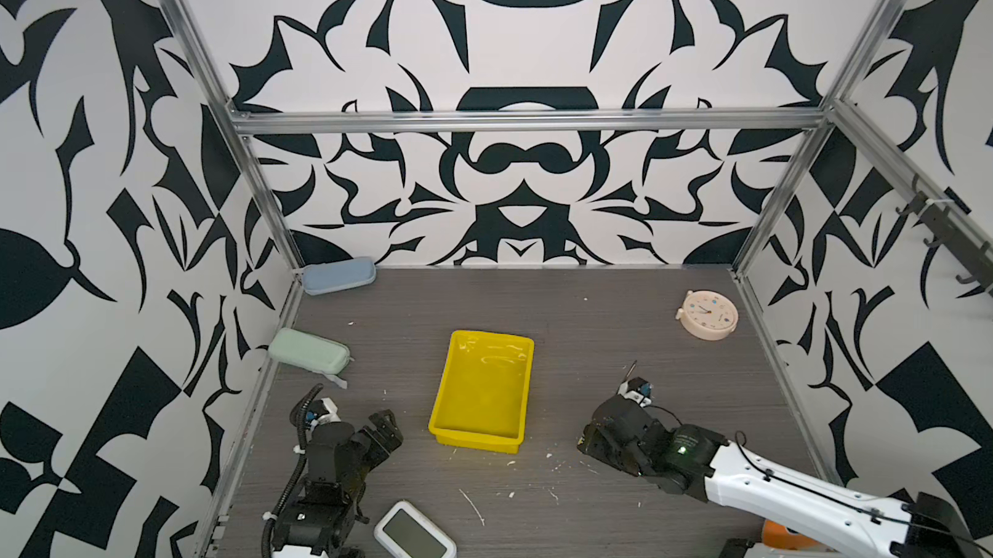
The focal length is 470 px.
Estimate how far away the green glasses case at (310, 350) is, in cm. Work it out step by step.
Real span ~ 18.8 cm
Edges: (271, 341), (349, 360)
Apparent span = sqrt((349 - 271)**2 + (360 - 341)**2) = 80 px
Depth = focal length * real span / apparent span = 470 * 18.8 / 80 = 110.5 cm
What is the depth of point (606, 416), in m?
0.623
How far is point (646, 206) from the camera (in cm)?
114.6
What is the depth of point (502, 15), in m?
0.820
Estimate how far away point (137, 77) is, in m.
0.729
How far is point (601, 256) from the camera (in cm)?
126.7
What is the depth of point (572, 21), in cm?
82.6
